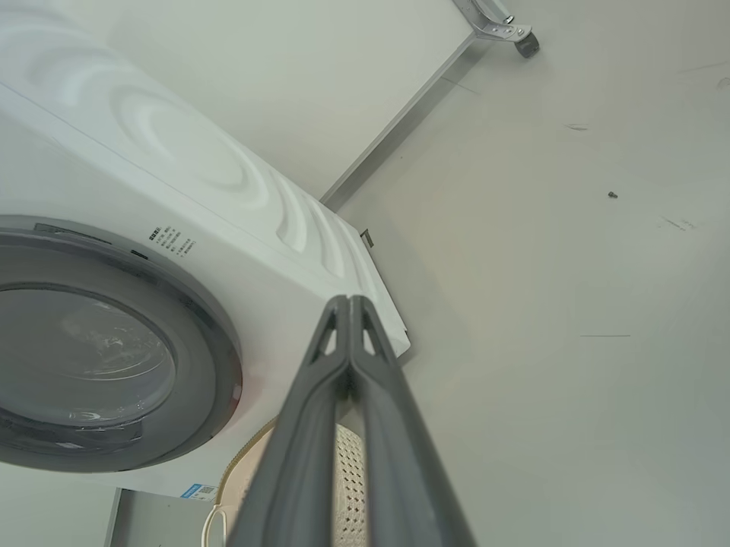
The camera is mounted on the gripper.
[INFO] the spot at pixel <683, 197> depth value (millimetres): 458
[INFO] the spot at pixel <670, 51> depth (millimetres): 570
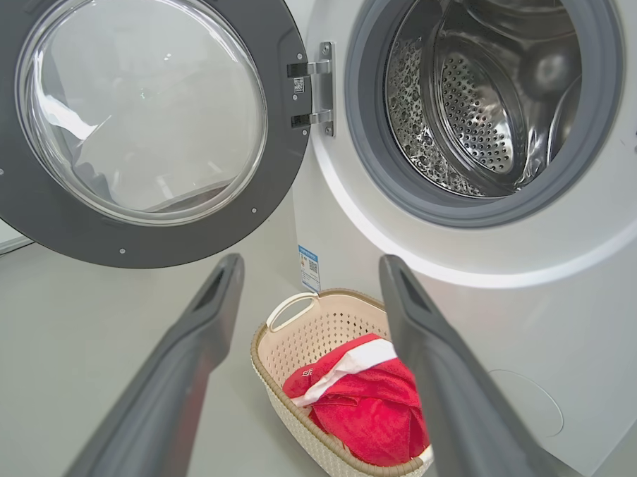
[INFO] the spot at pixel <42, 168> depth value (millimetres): 369
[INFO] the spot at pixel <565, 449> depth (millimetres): 439
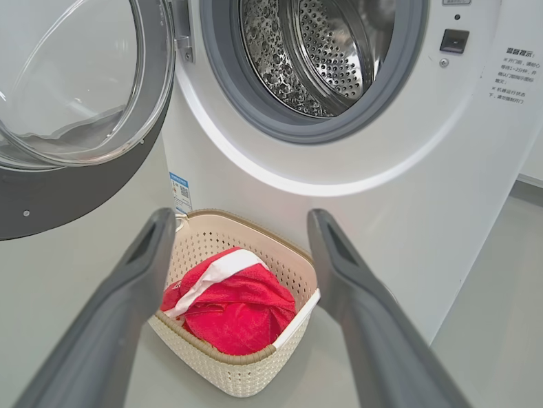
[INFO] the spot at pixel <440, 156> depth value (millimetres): 387
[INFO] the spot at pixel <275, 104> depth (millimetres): 522
